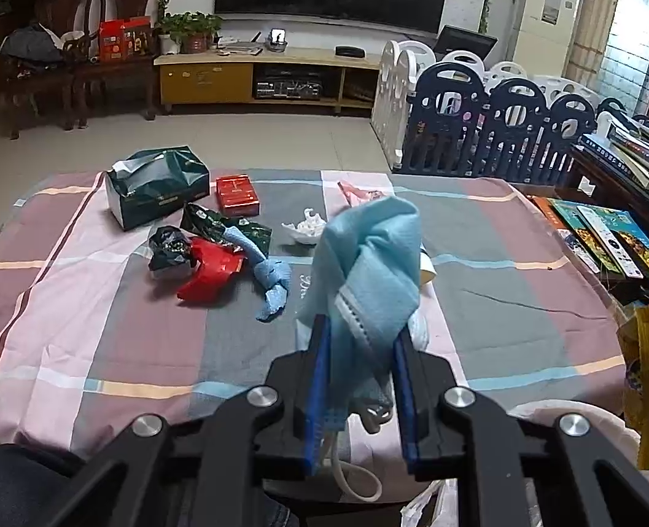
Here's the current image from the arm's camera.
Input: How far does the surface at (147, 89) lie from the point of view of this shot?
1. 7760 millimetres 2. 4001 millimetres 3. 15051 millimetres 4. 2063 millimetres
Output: 4.
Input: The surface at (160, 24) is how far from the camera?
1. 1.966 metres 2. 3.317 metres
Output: 1.
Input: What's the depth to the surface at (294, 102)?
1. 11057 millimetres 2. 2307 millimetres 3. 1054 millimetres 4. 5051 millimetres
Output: 2.
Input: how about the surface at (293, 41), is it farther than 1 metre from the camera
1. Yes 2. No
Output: 1.
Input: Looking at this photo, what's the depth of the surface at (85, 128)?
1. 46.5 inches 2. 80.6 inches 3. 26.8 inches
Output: 2.
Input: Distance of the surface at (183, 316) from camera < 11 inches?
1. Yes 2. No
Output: 2.
